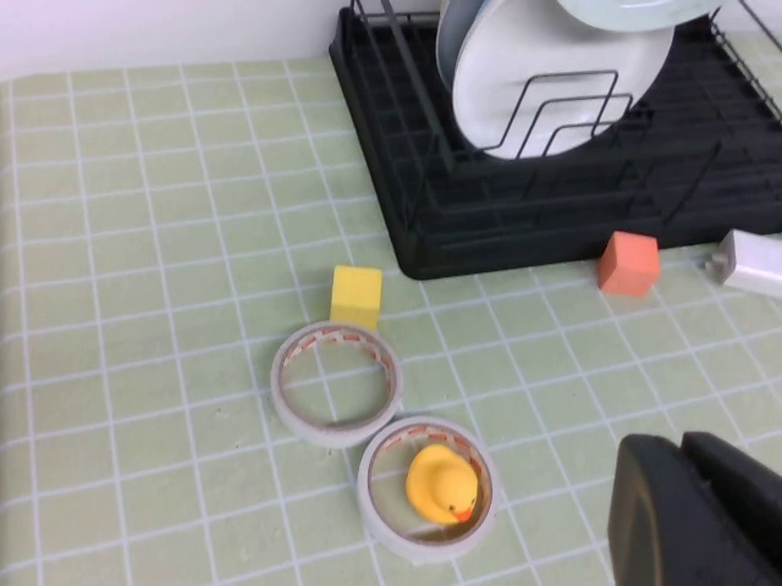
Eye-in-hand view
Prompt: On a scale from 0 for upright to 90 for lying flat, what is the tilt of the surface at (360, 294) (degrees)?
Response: 84°

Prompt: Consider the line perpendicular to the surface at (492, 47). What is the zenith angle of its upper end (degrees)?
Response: 82°

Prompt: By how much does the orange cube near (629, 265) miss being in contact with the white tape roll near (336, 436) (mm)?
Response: 190 millimeters

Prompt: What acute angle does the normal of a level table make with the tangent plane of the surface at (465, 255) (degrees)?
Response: 6°

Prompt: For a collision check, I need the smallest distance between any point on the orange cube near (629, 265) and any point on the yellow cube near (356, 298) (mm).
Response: 186 millimeters

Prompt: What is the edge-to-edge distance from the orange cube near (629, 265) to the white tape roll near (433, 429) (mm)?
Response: 187 millimeters

